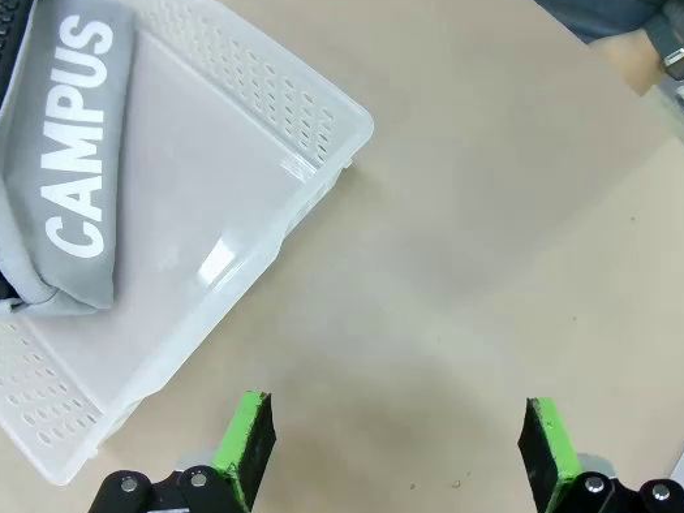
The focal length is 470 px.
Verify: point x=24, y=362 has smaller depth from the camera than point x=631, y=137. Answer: yep
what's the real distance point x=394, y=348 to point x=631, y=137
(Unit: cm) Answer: 23
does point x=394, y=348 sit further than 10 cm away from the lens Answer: yep
